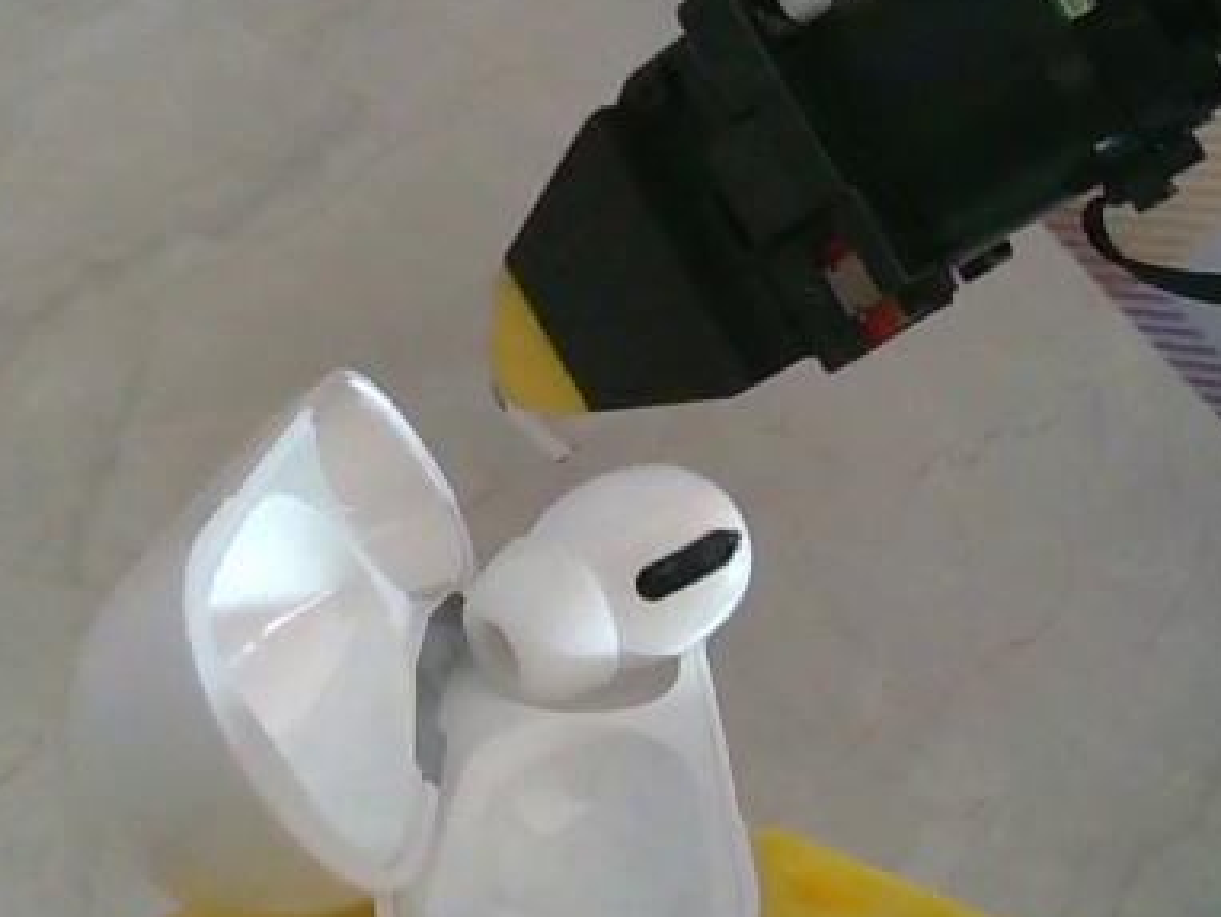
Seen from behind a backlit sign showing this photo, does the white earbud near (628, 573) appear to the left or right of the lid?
left
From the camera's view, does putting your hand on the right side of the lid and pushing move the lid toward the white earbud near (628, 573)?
no
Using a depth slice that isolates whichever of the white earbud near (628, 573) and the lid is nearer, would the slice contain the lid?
yes
